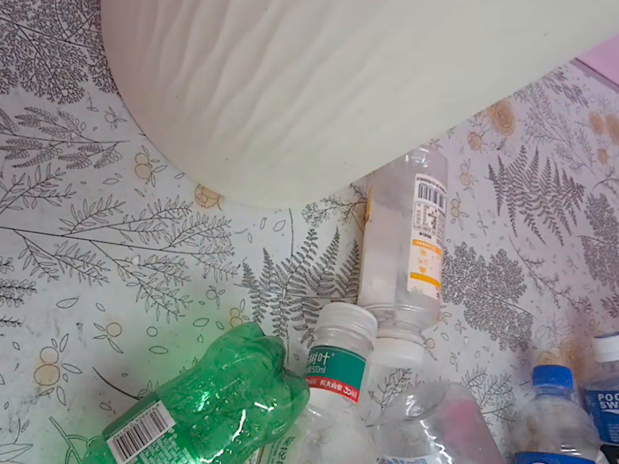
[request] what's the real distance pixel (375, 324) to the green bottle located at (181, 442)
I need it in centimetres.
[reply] 15.3 centimetres
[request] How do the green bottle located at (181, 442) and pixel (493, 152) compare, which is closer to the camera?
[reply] The green bottle located at (181, 442)
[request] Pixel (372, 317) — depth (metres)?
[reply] 0.323 metres
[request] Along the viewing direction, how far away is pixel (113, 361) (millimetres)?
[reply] 271 millimetres
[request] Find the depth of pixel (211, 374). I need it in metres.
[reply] 0.243 metres
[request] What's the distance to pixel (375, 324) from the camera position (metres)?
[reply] 0.325 metres
